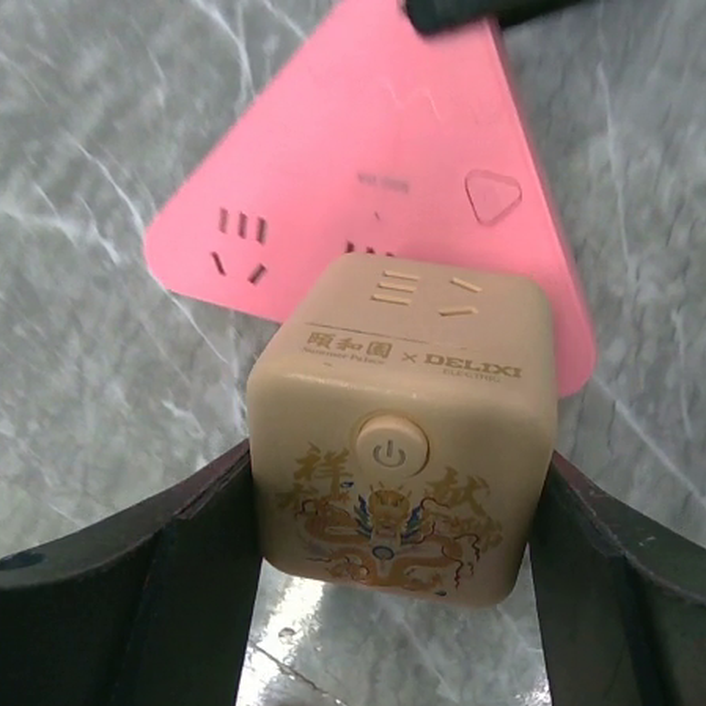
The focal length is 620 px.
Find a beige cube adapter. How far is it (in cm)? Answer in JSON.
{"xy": [406, 425], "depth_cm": 10.5}
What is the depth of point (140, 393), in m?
0.224
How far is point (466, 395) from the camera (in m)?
0.104
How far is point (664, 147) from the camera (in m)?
0.238
